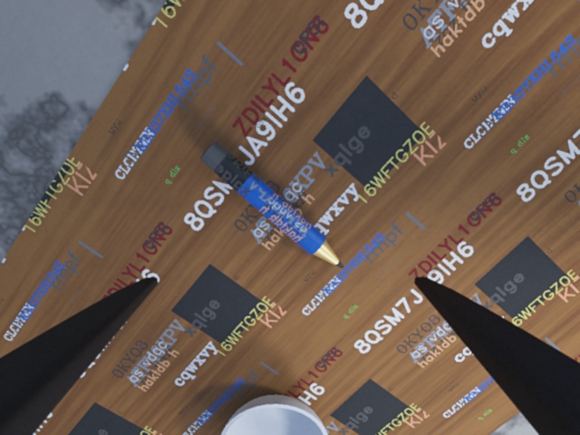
<question>How far would I have to move to get from the bowl at column 275, row 418 to the spot at pixel column 379, row 16 in a straight line?</question>
<answer>Approx. 30.3 cm</answer>
<question>Which is farther away in this picture, the bowl at column 275, row 418 or the marker at column 267, row 201?</question>
<answer>The bowl</answer>
<question>how about the spot at pixel column 379, row 16, is it farther than 30 cm from the camera</question>
<answer>No</answer>
<question>What's the depth to the spot at pixel column 79, row 390?</question>
<answer>Approx. 23.1 cm</answer>
<question>Range to the spot at pixel column 192, row 368?</question>
<answer>Approx. 22.7 cm</answer>
<question>How far does the camera sit from the spot at pixel column 365, row 401?</question>
<answer>Approx. 24.0 cm</answer>
